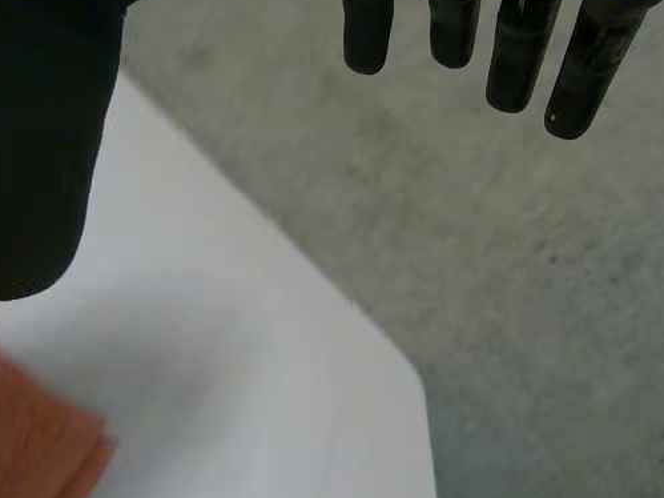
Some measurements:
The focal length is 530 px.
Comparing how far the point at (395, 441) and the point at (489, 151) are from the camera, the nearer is the point at (395, 441).
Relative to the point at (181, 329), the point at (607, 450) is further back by thirty-two centimetres.
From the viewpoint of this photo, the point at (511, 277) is sixty centimetres away.
